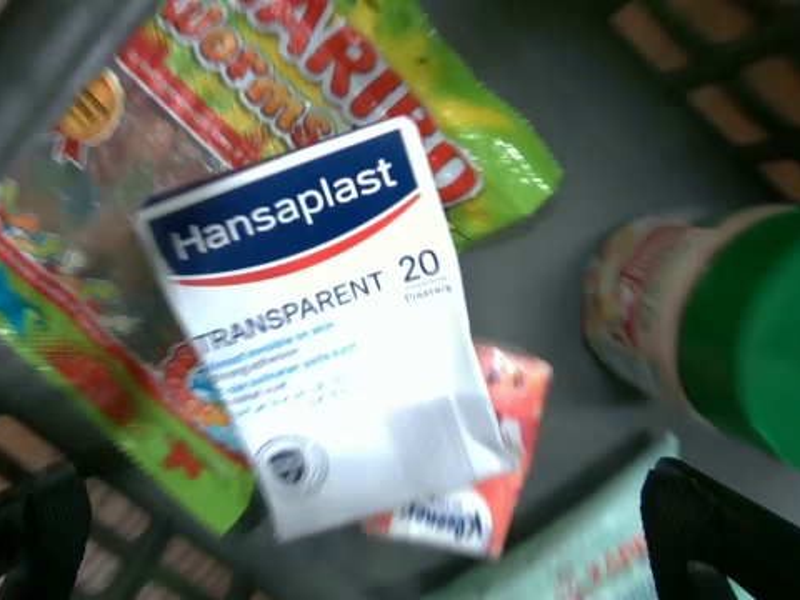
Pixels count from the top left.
Fingertips to the green lid, what's the distance?
Answer: ~10.6 centimeters.
